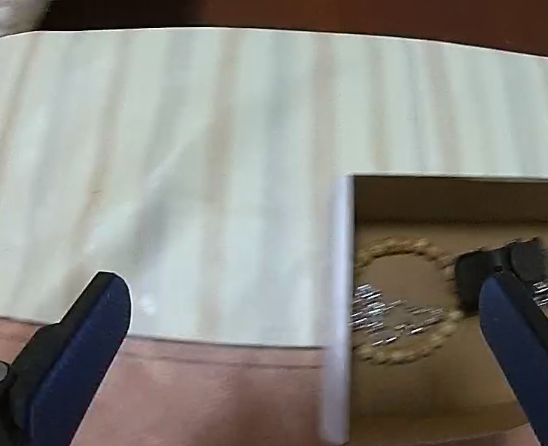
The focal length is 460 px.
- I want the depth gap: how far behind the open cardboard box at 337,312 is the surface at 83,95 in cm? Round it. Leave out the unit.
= 10
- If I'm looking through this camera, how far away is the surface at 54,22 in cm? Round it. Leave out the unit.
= 83
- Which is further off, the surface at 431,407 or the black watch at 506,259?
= surface at 431,407
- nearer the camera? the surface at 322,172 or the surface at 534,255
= surface at 534,255
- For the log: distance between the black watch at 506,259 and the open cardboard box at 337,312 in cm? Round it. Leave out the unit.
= 9
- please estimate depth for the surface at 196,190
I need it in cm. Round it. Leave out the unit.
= 27
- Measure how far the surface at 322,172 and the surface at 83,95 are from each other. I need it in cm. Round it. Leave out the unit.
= 17
